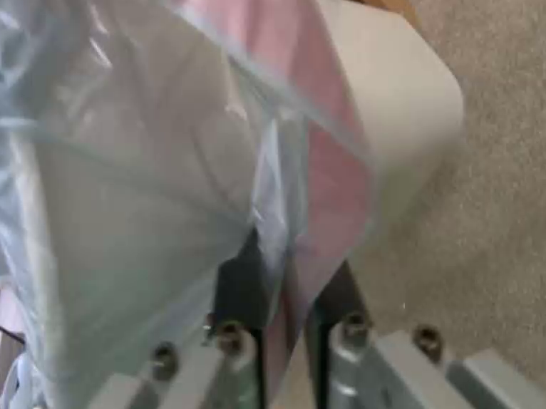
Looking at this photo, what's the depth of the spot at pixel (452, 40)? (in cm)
Its depth is about 45.6 centimetres.
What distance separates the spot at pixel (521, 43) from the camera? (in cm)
Somewhere near 39.6 centimetres.
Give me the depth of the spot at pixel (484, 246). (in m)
Depth: 0.373 metres.
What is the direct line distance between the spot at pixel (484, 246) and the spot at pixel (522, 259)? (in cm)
~3.5 centimetres
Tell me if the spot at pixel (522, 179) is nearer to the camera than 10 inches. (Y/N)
N
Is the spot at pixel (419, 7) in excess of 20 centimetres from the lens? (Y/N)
Y
